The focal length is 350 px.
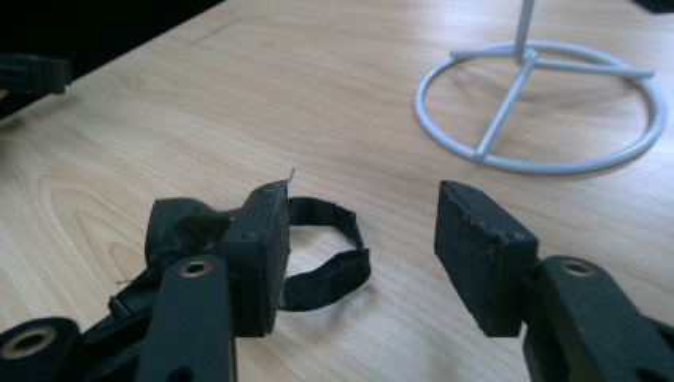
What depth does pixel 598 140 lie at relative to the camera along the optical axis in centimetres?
18.4

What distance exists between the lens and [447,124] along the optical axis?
0.700 feet

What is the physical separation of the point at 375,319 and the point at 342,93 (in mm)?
173

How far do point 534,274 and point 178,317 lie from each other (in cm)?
6.8

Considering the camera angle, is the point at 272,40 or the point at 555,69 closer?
the point at 555,69

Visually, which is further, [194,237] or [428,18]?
[428,18]

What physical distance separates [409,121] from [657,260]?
0.451 ft

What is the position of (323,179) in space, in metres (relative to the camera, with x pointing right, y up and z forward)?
(-0.007, 0.007, 0.200)

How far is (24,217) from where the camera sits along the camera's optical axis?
0.730 ft

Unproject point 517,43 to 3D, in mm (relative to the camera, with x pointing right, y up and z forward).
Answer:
(103, 83, 194)

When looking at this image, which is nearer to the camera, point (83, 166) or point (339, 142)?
point (339, 142)

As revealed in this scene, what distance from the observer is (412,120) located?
8.75 inches

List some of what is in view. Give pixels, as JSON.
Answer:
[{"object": "thin neck strap", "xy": [329, 249]}]

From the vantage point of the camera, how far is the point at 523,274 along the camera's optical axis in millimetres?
71

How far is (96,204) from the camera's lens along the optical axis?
21.9 cm

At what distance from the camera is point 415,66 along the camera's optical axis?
268mm

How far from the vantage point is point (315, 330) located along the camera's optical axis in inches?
5.52

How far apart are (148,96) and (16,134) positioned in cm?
12.1
